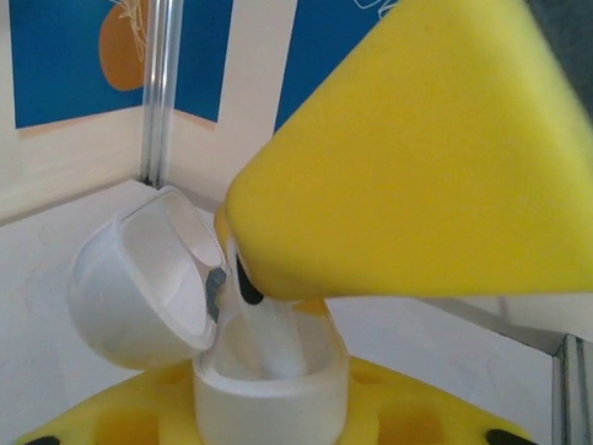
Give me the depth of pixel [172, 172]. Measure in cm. 91.2 centimetres.
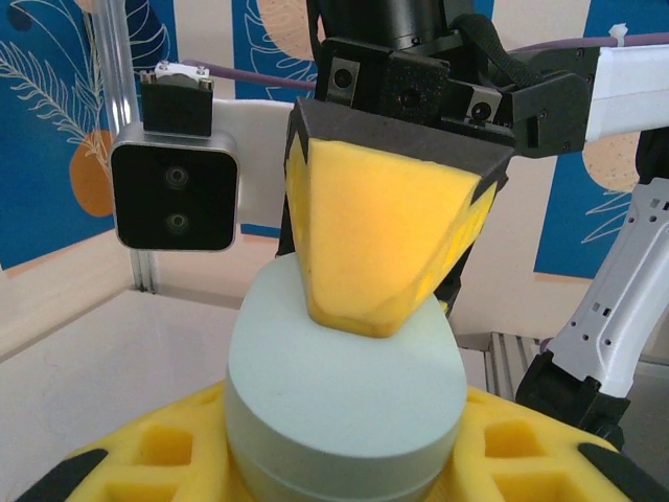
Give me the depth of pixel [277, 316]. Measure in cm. 7.3 centimetres.
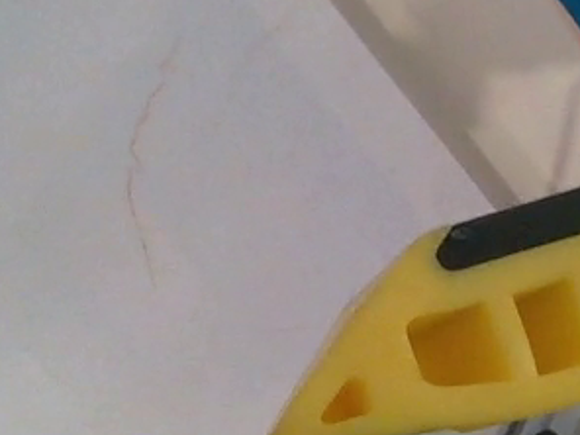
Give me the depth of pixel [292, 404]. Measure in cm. 9.4 centimetres.
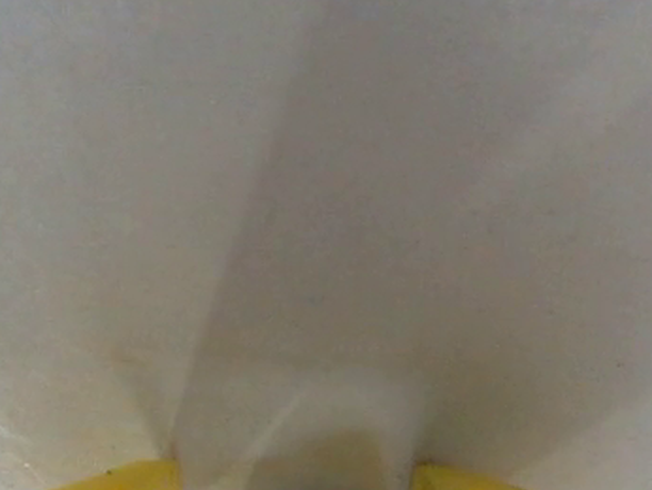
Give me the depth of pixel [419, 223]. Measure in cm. 7.4 centimetres.
